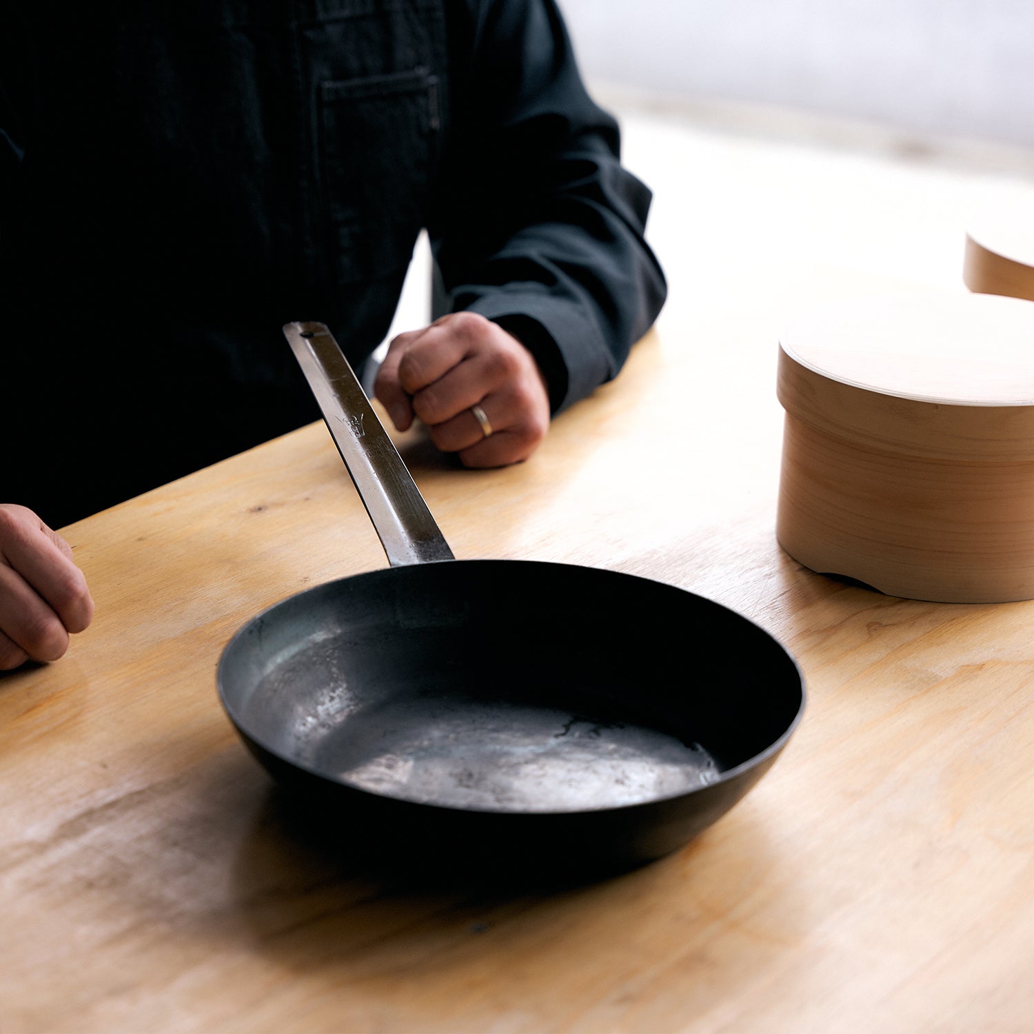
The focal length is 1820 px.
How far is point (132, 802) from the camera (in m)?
0.872
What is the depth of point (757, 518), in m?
1.127
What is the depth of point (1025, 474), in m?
1.012
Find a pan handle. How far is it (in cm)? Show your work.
Location: (368, 450)
Endpoints: (300, 324), (424, 562)
Size in the image = √((424 - 300)² + (562 - 324)²) = 268 px
Physical size ≈ 15.3 cm
Depth = focal length × physical size / size in the image = 1820 × 15.3 / 268 = 103.9 cm
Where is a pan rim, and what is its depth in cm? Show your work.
Location: (522, 811)
Endpoints: (216, 682), (804, 711)
Size in the image = √((804 - 216)² + (711 - 682)²) = 589 px
Physical size ≈ 26.0 cm
Depth = focal length × physical size / size in the image = 1820 × 26.0 / 589 = 80.3 cm
